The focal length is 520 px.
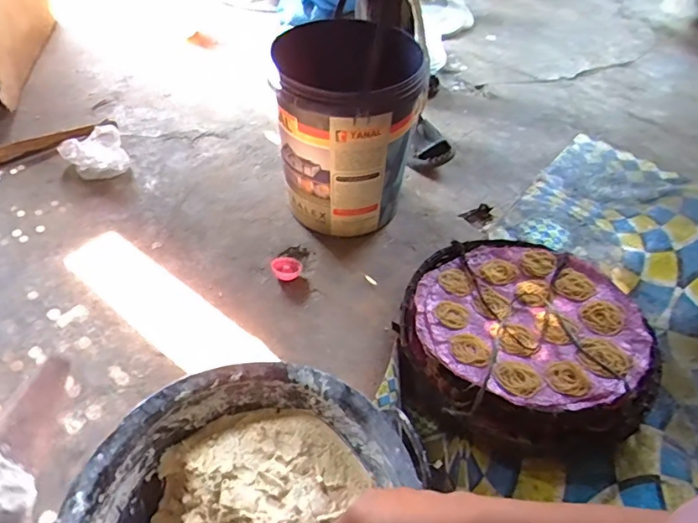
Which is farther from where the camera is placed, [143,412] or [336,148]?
[336,148]

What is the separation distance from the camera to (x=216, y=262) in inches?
43.58

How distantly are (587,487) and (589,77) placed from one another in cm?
122.3

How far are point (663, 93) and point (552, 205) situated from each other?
723 millimetres

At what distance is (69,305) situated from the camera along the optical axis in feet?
3.349

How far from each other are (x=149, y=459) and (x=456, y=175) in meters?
0.949

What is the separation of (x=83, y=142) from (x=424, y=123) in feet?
2.746

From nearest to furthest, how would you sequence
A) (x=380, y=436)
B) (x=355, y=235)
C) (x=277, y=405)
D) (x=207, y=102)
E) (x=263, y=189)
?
(x=380, y=436) < (x=277, y=405) < (x=355, y=235) < (x=263, y=189) < (x=207, y=102)

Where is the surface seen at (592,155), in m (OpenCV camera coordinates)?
(0.636, -0.277, 1.348)

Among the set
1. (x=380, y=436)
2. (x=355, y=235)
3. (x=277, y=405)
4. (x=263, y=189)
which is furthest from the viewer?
(x=263, y=189)

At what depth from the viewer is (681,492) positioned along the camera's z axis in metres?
0.819

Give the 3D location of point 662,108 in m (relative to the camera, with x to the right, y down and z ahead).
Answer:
(0.962, -0.470, 1.586)

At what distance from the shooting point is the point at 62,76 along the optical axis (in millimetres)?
1580

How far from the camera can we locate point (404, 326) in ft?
3.073

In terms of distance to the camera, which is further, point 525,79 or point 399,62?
point 525,79

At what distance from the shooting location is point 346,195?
106.8 centimetres

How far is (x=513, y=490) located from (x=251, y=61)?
1326 millimetres

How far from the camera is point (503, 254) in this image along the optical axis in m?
1.029

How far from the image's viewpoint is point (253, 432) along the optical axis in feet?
2.458

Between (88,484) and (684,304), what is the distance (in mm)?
1125

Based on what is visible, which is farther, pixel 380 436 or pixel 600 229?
pixel 600 229

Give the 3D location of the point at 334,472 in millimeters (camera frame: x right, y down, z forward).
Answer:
(-20, 293, 718)

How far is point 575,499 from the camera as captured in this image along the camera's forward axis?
81.4 centimetres
